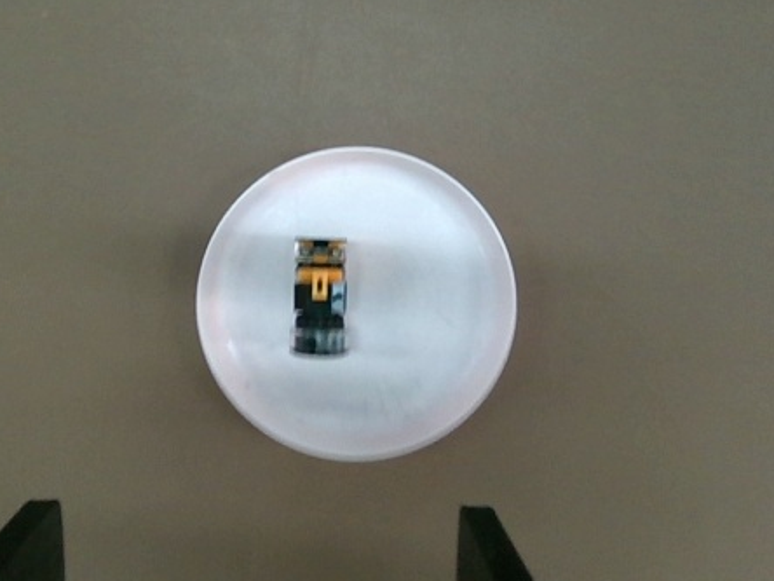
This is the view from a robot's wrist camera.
> how far away is the white plate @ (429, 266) from the camera in this shot
It's about 15.6 in away.
> need to line up on the white plate, how much each way
3.3 in right and 1.5 in up in the end effector's frame.
